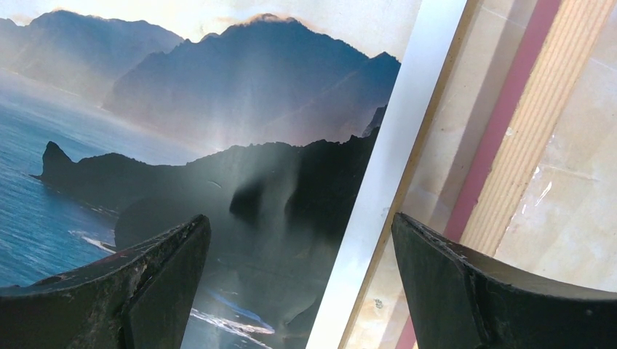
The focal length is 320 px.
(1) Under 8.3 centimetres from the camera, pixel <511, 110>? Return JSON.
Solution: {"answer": false}
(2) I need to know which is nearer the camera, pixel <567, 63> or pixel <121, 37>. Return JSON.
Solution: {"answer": "pixel <567, 63>"}
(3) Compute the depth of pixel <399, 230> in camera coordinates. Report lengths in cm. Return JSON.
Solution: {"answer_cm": 14}
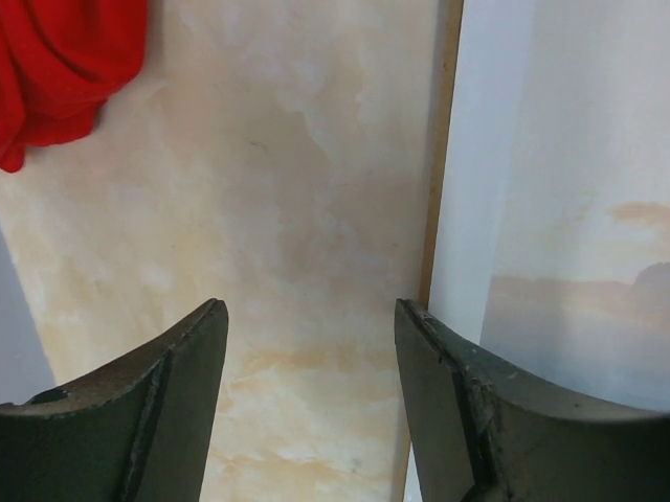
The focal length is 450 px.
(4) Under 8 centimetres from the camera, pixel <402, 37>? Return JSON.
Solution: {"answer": false}
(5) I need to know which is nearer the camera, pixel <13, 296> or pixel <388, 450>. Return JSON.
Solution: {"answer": "pixel <388, 450>"}
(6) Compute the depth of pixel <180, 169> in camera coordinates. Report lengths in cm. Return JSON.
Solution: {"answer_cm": 17}
